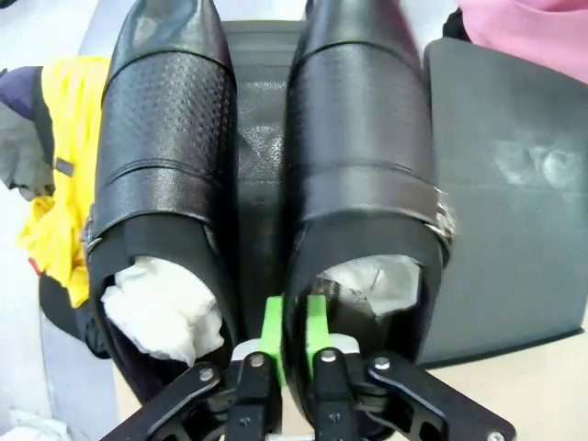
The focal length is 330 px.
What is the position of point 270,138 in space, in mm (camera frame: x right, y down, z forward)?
(-16, -56, 208)

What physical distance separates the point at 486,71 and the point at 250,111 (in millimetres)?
180

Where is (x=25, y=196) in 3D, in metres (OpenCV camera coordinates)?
(-0.670, -0.075, 0.631)

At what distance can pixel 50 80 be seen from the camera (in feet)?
1.455

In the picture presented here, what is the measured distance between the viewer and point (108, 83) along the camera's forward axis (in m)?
0.154

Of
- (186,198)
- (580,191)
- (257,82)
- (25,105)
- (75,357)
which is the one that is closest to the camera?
(186,198)

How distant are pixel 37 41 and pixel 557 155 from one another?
2.202m

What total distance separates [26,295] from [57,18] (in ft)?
4.917

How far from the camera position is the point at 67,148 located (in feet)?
1.596

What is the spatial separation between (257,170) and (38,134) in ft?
1.908

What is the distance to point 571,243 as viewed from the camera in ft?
0.762

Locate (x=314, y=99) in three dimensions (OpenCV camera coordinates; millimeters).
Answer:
(9, -57, 143)

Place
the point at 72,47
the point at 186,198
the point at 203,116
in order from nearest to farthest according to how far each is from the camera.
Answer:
the point at 186,198
the point at 203,116
the point at 72,47

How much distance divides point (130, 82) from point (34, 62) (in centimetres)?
190.9

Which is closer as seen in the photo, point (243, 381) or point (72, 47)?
point (243, 381)

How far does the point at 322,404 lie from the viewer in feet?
0.257

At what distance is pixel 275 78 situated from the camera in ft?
0.662

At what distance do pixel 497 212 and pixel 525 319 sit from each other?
0.107m

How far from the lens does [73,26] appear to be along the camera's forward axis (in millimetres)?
1265

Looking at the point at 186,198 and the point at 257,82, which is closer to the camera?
the point at 186,198

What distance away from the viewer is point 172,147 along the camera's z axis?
0.134 m

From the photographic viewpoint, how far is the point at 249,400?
8.3 cm
